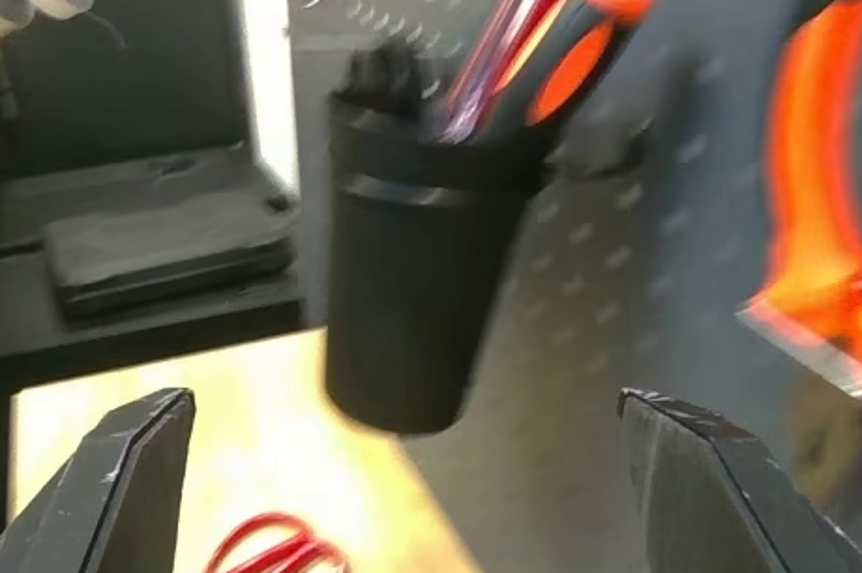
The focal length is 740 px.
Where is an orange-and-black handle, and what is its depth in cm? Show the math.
Location: (572, 45)
Edges: (532, 28), (597, 79)
Size in the image = sqrt((597 - 532)^2 + (79 - 28)^2) = 83 px
Actual size: about 2.7 cm
Distance = focal length * actual size / size in the image = 740 * 2.7 / 83 = 24.1 cm
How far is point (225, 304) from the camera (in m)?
1.01
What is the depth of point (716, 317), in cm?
24.6
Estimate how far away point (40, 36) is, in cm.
134.5
